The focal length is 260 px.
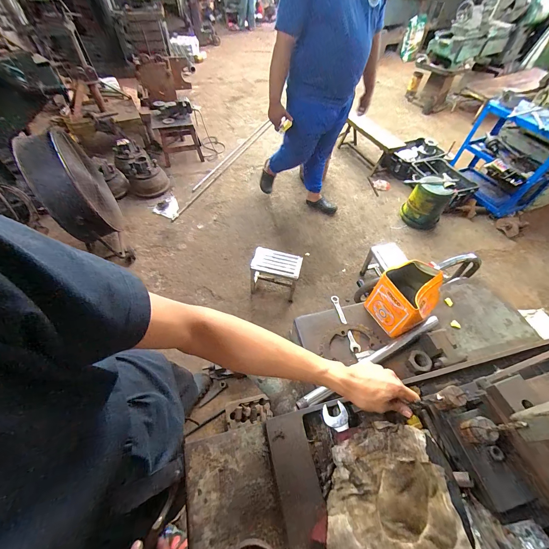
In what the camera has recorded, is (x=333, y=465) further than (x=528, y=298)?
No

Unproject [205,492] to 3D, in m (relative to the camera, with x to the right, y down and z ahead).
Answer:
(-0.106, 0.336, 0.406)

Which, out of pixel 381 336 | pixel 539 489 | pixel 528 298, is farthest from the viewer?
pixel 528 298

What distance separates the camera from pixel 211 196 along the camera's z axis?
7.247ft

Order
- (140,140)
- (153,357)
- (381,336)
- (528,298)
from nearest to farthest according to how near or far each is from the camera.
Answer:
(153,357), (381,336), (528,298), (140,140)

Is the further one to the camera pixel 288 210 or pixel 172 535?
pixel 288 210

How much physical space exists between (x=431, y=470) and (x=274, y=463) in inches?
9.48

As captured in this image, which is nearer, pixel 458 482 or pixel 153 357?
pixel 458 482

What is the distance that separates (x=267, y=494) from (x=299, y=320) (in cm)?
35.0

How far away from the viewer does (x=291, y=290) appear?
1.751 meters

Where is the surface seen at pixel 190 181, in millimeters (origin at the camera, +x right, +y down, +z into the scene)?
(-791, -871, 2475)

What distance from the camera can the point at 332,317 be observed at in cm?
67.5

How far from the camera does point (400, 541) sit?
350mm

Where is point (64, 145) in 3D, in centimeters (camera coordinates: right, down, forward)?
(-112.8, -69.4, 141.9)

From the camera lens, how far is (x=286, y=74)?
1589mm

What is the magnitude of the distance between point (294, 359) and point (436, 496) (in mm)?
287

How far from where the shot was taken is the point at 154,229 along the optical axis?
2032 millimetres

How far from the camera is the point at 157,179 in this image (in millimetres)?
2081

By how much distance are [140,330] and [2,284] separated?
12.3 cm

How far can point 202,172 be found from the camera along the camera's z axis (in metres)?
2.367

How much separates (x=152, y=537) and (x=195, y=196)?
2.116m

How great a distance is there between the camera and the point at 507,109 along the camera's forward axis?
6.475 ft

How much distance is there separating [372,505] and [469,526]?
0.415ft
